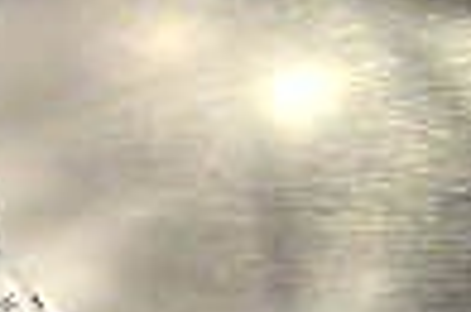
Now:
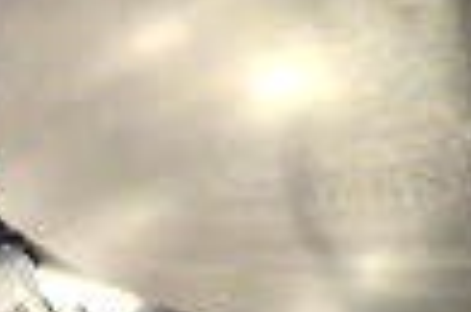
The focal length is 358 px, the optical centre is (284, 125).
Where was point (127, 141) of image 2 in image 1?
[79, 219]
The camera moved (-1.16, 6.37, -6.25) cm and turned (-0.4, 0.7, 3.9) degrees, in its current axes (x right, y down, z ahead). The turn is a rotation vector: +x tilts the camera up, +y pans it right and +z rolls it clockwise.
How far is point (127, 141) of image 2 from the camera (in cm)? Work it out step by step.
Same point in image 1: (79, 219)
Lens distortion: too large to triangulate
Estimated depth ≈ 30.1 cm
